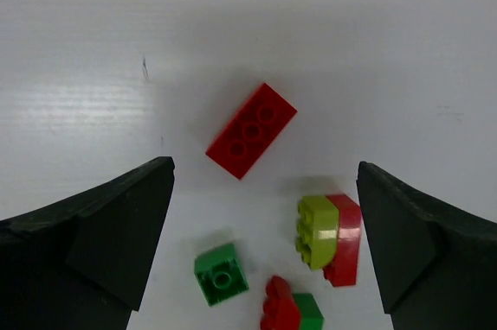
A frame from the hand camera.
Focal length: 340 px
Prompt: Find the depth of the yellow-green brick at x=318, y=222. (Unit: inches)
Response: Roughly 9.6 inches from the viewpoint.

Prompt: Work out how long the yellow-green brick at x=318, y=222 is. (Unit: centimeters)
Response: It comes to about 5.4 centimeters.

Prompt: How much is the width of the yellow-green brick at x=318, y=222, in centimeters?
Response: It's about 3.0 centimeters across.

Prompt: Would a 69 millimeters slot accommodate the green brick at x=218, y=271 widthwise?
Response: Yes

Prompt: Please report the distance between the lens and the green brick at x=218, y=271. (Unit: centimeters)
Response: 24.3 centimeters, roughly.

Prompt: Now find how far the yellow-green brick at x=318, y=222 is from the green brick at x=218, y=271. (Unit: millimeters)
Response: I'd say 80 millimeters.

